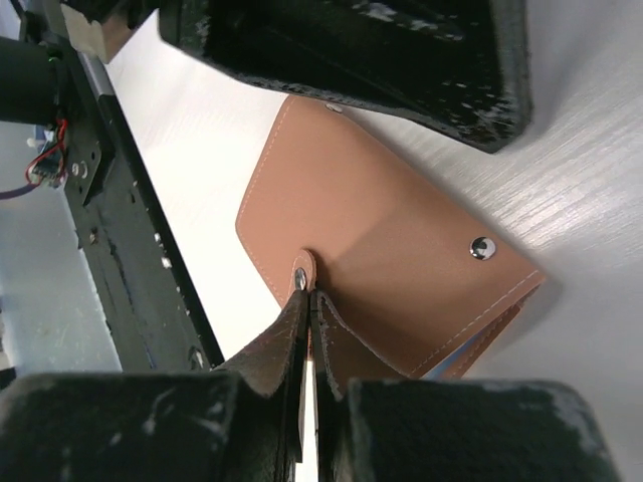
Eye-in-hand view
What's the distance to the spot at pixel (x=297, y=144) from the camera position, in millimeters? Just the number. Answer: 157
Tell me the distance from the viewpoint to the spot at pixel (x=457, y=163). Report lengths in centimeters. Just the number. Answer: 12.2
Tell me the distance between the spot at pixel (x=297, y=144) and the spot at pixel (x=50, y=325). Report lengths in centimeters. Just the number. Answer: 43.1
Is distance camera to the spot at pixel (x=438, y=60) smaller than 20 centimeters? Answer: yes
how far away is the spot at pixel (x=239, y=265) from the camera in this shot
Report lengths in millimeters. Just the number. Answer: 203
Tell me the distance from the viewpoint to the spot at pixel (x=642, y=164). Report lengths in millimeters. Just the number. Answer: 92
